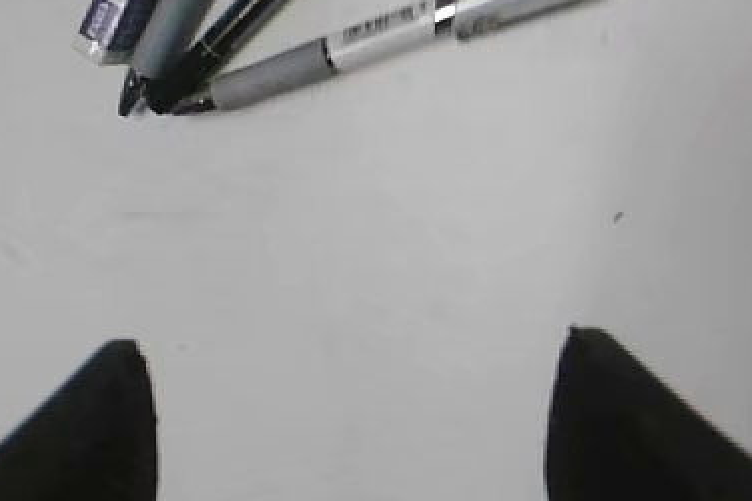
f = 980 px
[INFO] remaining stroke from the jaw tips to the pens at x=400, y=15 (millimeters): 166
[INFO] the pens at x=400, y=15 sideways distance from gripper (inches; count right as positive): +0.6
